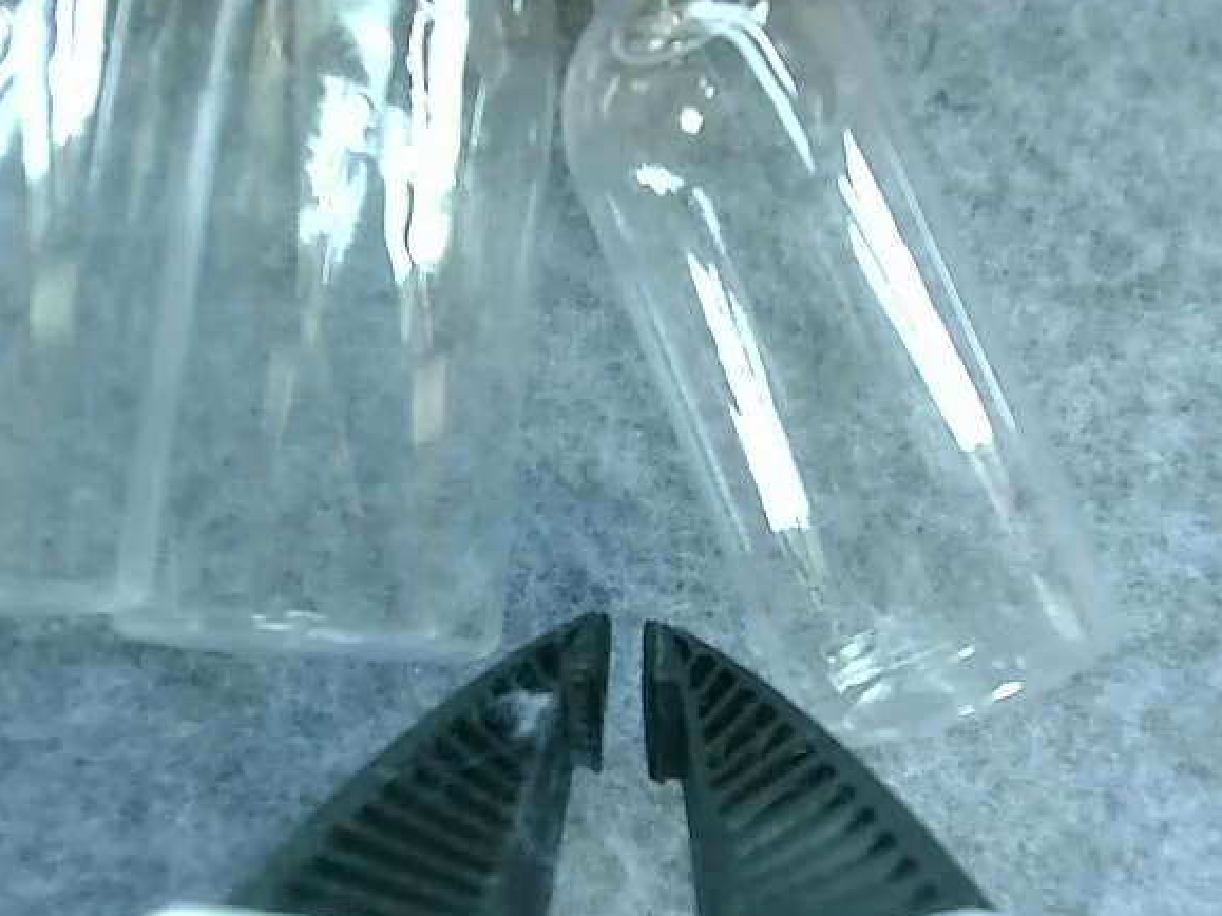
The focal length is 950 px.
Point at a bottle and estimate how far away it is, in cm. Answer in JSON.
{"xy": [885, 497], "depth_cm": 13.9}
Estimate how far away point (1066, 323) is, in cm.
14.5
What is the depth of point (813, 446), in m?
0.139
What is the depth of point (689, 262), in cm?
14.0
